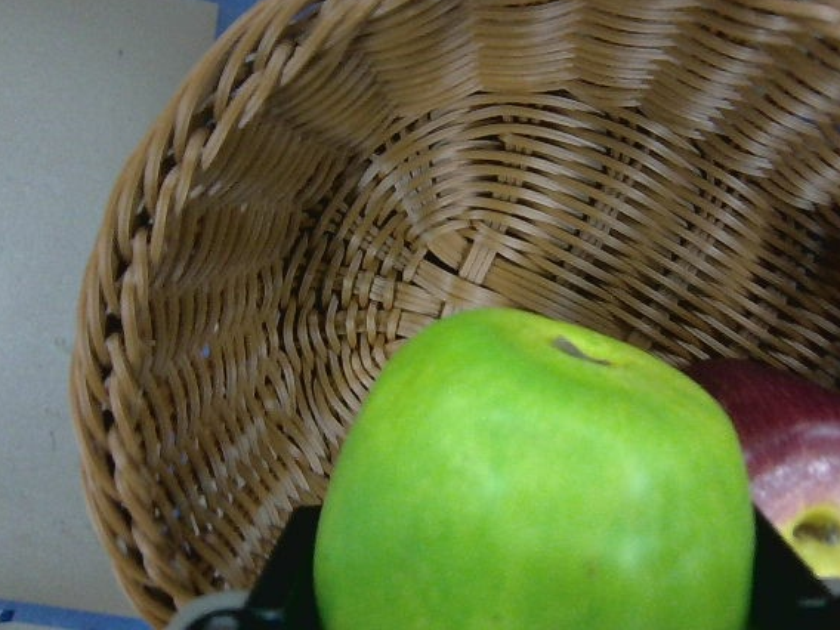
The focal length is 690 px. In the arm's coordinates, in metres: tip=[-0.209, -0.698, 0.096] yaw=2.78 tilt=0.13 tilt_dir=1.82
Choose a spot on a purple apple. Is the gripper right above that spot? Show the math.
Purple apple: pixel (834, 482)
Going straight down, the gripper lands at: (484, 392)
Gap right in the picture ≈ 0.089 m
Gap up in the picture ≈ -0.006 m
Picture right, in the arm's axes = (cos(yaw), sin(yaw)) = (cos(2.78), sin(2.78)) = (-0.935, 0.354)
Picture up, in the arm's axes = (-sin(yaw), cos(yaw)) = (-0.354, -0.935)
Move = gap right * picture right + gap up * picture up = 0.089 * (-0.935, 0.354) + (-0.006) * (-0.354, -0.935) = (-0.081, 0.037) m
Target = tip + move = (-0.209, -0.698) + (-0.081, 0.037) = (-0.290, -0.661) m
Distance to move = sqrt((-0.081)^2 + 0.037^2) = 0.089 m
Lined up (within 0.02 m)? 0.089 >= 0.02, so no
